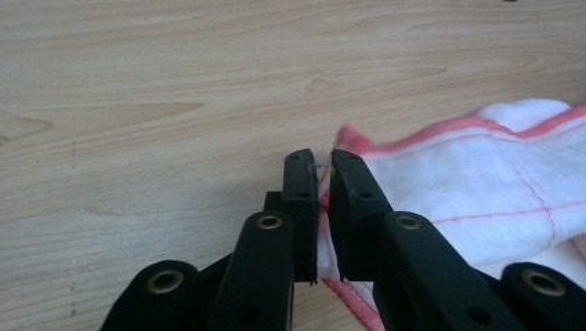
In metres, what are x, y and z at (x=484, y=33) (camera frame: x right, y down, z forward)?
(0.166, -0.114, 0.256)

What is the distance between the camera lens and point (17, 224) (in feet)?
0.39

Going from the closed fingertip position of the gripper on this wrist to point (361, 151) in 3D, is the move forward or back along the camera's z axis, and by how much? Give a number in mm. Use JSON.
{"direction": "forward", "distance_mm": 49}

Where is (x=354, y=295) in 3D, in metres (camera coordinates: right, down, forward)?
(0.026, 0.053, 0.122)

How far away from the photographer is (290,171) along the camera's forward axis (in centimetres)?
9.4

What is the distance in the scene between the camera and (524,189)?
5.76 inches

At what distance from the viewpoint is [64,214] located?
0.407 feet

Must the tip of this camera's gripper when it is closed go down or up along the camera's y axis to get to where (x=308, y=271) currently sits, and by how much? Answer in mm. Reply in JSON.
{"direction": "down", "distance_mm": 21}

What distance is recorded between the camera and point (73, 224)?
4.84 inches

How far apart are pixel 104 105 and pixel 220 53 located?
0.245 ft

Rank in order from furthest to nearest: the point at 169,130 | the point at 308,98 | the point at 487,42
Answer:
the point at 487,42
the point at 308,98
the point at 169,130

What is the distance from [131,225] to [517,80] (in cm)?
27.7

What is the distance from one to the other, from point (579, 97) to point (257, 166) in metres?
0.26

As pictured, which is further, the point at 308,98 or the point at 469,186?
the point at 308,98

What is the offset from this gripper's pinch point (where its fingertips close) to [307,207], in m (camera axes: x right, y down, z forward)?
(-0.007, 0.004, -0.034)

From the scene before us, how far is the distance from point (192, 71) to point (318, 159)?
9.2 centimetres

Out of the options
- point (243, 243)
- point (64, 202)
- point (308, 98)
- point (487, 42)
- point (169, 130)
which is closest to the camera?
point (243, 243)

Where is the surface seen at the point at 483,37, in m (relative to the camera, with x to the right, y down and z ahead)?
(0.163, -0.108, 0.252)

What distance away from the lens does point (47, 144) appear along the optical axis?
0.14 metres

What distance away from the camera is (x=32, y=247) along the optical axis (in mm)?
116

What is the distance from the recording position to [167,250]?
0.12 m

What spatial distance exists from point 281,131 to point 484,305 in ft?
0.43

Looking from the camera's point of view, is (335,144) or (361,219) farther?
(335,144)

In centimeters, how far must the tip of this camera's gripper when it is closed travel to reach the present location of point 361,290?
4.7

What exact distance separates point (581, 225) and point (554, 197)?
15 mm

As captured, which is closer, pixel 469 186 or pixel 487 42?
pixel 469 186

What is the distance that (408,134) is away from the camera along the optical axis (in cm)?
18.0
